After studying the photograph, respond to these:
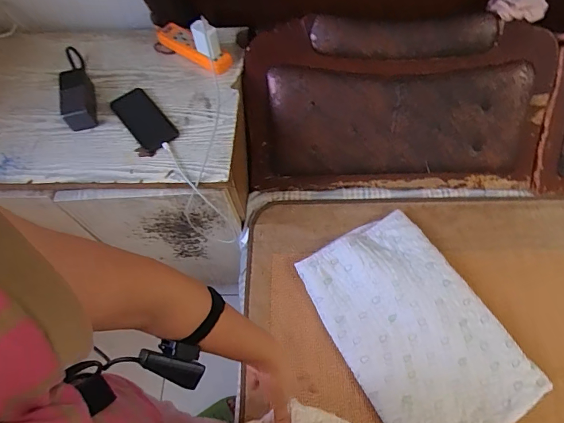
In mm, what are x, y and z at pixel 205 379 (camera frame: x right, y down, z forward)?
(-224, 492, 1170)

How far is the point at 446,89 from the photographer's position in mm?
922

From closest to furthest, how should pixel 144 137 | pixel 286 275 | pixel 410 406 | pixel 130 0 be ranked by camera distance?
pixel 410 406
pixel 144 137
pixel 286 275
pixel 130 0

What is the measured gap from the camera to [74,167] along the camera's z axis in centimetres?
82.1

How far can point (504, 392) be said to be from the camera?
75.9 cm

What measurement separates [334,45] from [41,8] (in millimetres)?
765

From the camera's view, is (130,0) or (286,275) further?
(130,0)

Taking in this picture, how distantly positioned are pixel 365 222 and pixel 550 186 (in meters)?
0.49

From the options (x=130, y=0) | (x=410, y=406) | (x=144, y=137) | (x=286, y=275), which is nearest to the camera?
(x=410, y=406)

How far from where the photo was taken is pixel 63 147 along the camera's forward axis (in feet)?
2.78

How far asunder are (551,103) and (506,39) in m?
0.20

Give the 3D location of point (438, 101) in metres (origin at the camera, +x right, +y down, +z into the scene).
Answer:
(0.365, -0.257, 0.929)

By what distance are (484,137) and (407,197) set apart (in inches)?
9.18

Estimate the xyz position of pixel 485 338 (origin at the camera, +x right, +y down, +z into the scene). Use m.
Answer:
(0.423, 0.264, 0.807)

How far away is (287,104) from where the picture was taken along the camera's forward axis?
95.5cm

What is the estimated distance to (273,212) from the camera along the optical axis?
98.3 centimetres

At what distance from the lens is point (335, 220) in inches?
37.86

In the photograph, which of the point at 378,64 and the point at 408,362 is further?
the point at 378,64

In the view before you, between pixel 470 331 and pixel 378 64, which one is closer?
pixel 470 331

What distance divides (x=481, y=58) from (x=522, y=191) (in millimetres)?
350

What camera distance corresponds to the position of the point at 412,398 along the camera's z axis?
766 millimetres

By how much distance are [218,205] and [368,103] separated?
1.371ft

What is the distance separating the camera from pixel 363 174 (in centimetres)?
101.4
